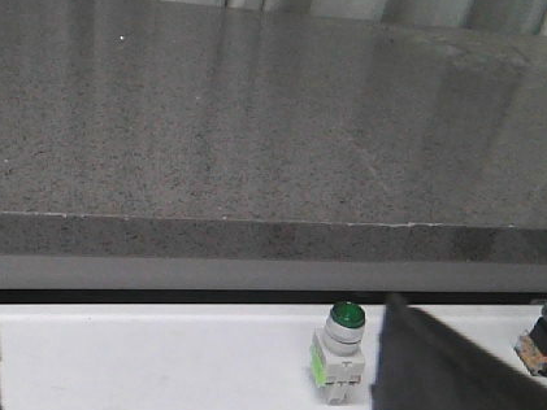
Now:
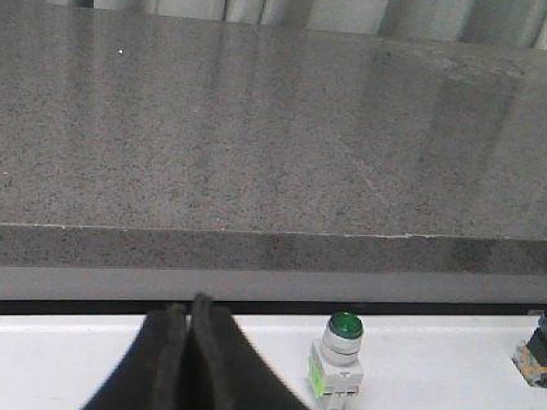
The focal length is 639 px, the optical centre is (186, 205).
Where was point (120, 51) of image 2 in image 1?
[121, 37]
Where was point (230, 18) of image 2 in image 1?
[232, 5]
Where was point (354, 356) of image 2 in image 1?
[356, 345]
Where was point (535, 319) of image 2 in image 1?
[539, 309]
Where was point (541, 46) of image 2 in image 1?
[545, 33]
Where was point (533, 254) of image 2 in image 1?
[537, 244]
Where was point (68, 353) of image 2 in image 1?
[69, 342]
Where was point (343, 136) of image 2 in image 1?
[346, 124]
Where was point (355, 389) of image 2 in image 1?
[357, 379]
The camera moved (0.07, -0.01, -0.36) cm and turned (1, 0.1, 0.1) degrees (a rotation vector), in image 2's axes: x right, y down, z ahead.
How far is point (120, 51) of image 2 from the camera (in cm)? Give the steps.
Match in image 1: (121, 37)
Lens distortion: small
With the camera's turn undone = (121, 37) rotated by (-1, -0.1, -0.1) degrees = (120, 49)
Shift in y = 49 - 51 = -2 px, too small to triangulate
Depth by eye ≈ 84.6 cm
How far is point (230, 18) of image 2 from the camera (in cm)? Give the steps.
Match in image 1: (232, 5)
Lens distortion: small
With the camera's turn undone = (232, 5) rotated by (-1, -0.1, -0.1) degrees = (230, 17)
Shift in y = 17 - 18 = -1 px, too small to triangulate
Depth by eye ≈ 107.9 cm
